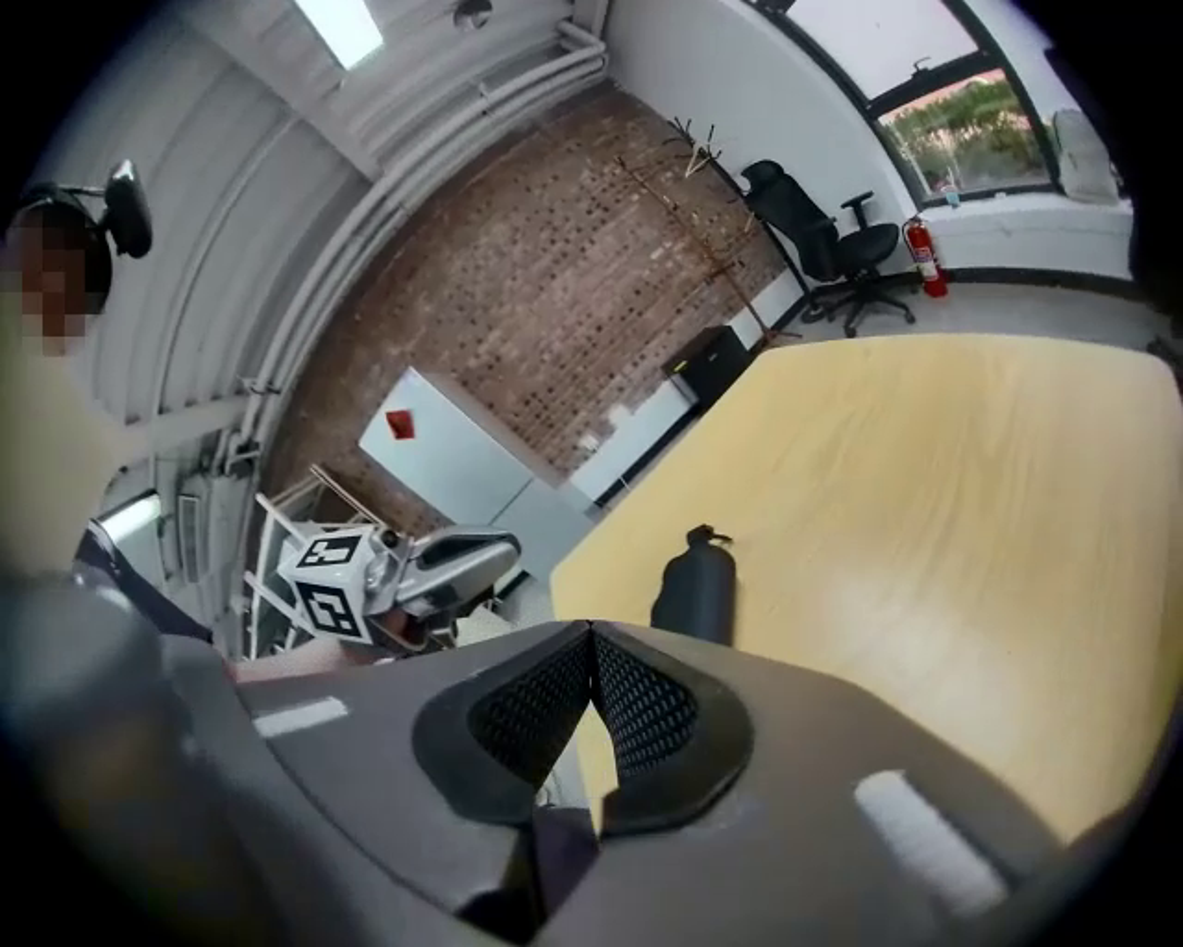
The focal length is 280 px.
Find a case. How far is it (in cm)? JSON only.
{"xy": [694, 590], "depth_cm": 19.6}
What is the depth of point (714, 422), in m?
0.452
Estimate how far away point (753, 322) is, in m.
1.903
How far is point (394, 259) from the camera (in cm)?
137.4
